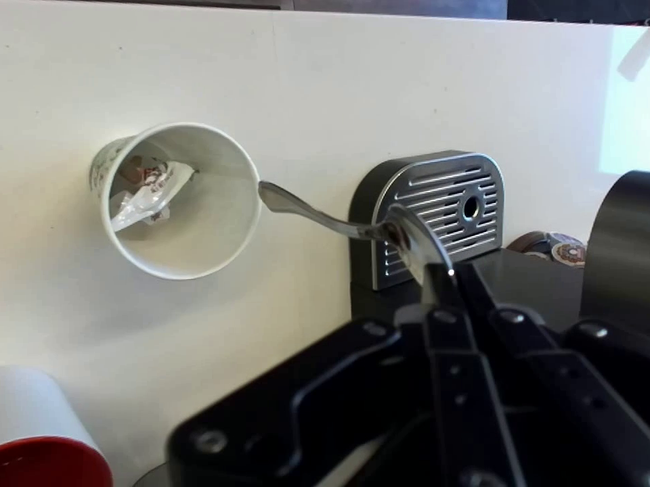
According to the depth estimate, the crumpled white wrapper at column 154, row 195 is 282 mm from the camera.
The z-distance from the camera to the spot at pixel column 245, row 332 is 454 mm.
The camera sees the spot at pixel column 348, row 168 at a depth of 478 mm.
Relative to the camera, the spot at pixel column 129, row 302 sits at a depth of 389 mm.
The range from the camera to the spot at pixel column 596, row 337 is 112 mm.
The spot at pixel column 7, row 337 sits 349 mm from the camera.
